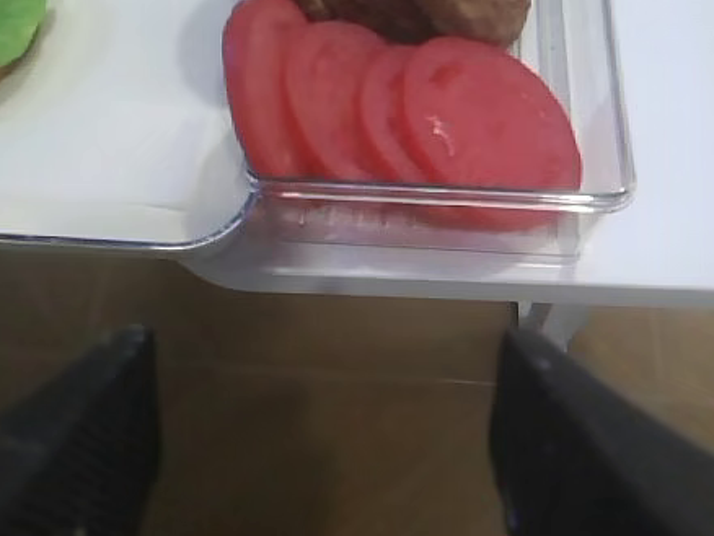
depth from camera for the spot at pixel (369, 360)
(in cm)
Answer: 117 cm from the camera.
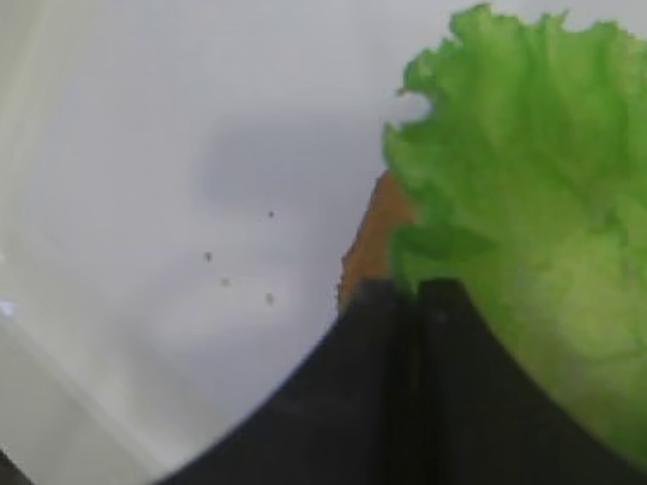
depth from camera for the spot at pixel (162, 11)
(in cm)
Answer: 24 cm from the camera.
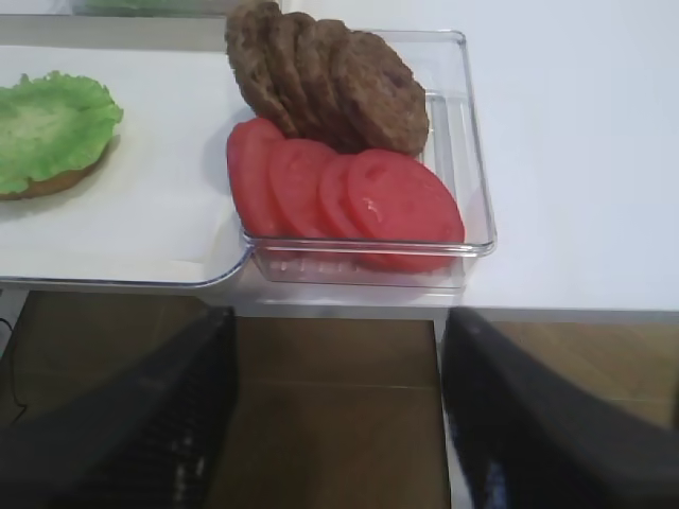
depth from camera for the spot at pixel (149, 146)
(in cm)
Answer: 37 cm from the camera.
